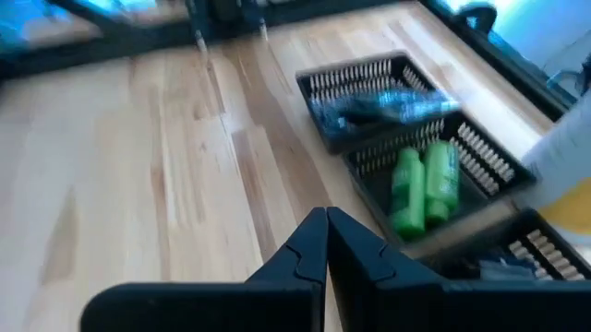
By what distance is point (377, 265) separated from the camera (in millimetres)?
64

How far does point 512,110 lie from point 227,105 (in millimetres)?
394

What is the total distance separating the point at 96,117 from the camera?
1.364 ft

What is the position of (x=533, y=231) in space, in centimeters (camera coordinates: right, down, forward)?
(20.6, 5.8, 26.3)

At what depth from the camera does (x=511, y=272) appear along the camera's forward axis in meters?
0.243

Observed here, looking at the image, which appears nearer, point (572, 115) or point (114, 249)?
point (572, 115)

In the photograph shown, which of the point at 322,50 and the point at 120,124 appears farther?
the point at 322,50

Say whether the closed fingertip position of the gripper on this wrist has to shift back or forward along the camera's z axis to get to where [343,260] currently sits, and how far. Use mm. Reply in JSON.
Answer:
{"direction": "back", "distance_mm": 30}

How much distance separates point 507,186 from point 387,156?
0.123 metres

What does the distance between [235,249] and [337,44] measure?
373 millimetres

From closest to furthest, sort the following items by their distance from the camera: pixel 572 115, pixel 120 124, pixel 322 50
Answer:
pixel 572 115
pixel 120 124
pixel 322 50

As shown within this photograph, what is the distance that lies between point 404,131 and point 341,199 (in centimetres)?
10.0

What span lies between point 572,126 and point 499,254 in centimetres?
12.6

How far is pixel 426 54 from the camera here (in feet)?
1.574

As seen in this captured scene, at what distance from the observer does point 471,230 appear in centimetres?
25.6

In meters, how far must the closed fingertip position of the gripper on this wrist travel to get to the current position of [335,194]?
0.229

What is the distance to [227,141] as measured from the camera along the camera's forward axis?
0.384 meters

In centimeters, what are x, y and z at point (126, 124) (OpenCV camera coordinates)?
(-23.9, -5.8, 40.6)

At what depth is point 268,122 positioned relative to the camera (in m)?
0.403

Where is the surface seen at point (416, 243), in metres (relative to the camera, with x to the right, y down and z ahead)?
(0.094, 0.064, 0.246)

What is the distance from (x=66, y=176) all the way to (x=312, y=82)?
32.5 centimetres

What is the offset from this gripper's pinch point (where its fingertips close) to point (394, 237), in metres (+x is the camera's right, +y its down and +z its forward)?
(0.070, 0.042, 0.149)

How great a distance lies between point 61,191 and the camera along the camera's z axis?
0.347 meters

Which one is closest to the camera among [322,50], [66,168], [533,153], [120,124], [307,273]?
[307,273]

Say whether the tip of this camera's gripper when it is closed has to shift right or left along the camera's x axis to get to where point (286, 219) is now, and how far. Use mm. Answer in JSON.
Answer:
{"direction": "left", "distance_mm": 27}

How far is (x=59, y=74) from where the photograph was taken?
0.475 metres

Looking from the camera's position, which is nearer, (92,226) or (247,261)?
(247,261)
